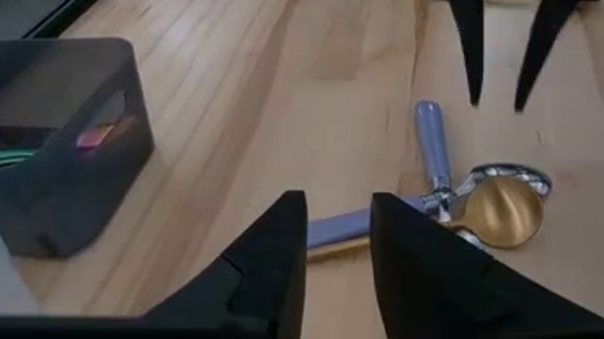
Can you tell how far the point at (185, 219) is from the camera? 34.1 cm
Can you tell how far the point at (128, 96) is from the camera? 34.9 cm
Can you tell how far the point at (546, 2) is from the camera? 25.2 cm
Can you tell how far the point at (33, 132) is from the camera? 42.9 cm
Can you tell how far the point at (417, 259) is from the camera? 7.8 cm
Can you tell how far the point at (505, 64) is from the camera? 41.5 cm
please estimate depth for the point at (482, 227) 29.7 cm
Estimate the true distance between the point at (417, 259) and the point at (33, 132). 42.5 cm
